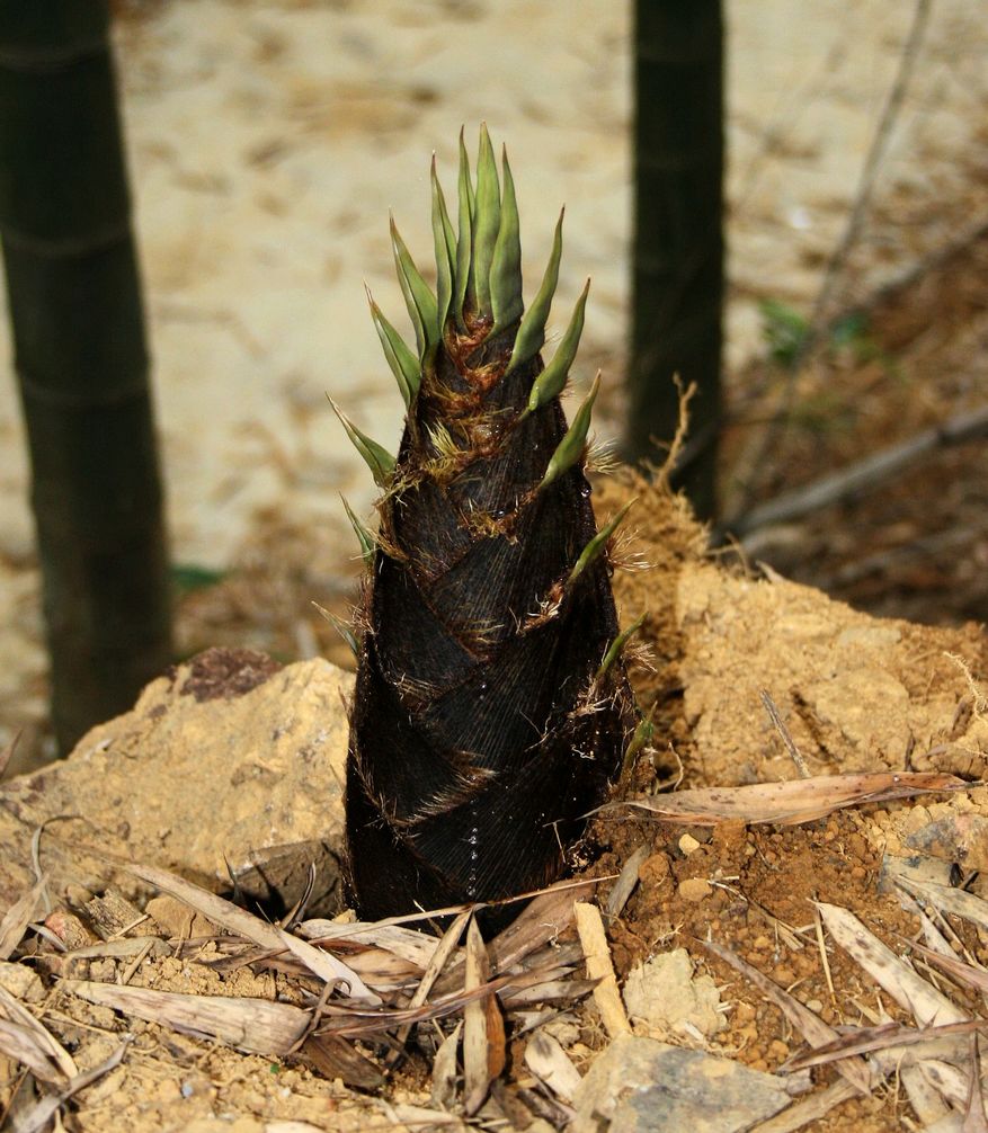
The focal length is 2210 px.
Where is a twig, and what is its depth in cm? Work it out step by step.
Pixel: (784, 733)
Edges: (762, 689), (808, 777)
Apparent size = √((808 − 762)² + (777 − 689)²) = 99 px
True size ≈ 3.7 cm
Distance = focal length × true size ÷ apparent size = 2210 × 3.7 ÷ 99 = 82.6 cm
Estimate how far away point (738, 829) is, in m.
0.786
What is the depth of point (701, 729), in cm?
86.9
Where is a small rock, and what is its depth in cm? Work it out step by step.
Pixel: (673, 995)
Edges: (628, 975), (723, 1016)
Apparent size = √((723 − 628)² + (1016 − 975)²) = 103 px
True size ≈ 3.5 cm
Distance = focal length × true size ÷ apparent size = 2210 × 3.5 ÷ 103 = 75.1 cm
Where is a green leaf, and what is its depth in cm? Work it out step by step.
Pixel: (462, 234)
Edges: (462, 131), (462, 330)
Apparent size = 330 − 131 = 199 px
True size ≈ 6.3 cm
Distance = focal length × true size ÷ apparent size = 2210 × 6.3 ÷ 199 = 70.0 cm
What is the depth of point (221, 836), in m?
0.861
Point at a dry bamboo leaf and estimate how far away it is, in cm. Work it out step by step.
Pixel: (790, 799)
Edges: (606, 812), (970, 785)
Apparent size = √((970 − 606)² + (812 − 785)²) = 365 px
True size ≈ 13.1 cm
Distance = focal length × true size ÷ apparent size = 2210 × 13.1 ÷ 365 = 79.3 cm
